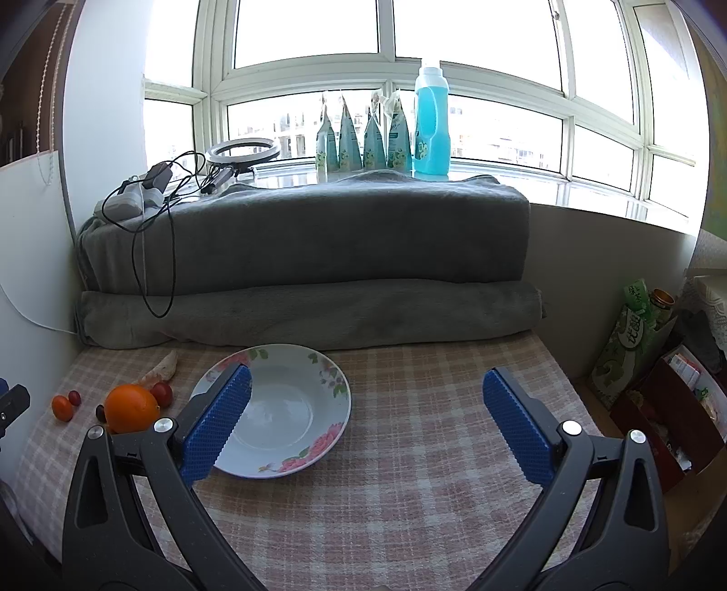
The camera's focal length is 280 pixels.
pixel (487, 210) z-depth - 0.35 metres
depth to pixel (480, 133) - 1.01 metres
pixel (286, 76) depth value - 0.81 metres
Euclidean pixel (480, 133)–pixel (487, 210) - 0.93 metres
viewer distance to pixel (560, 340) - 0.48 metres
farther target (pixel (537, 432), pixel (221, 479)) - pixel (221, 479)
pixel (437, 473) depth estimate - 0.21 metres
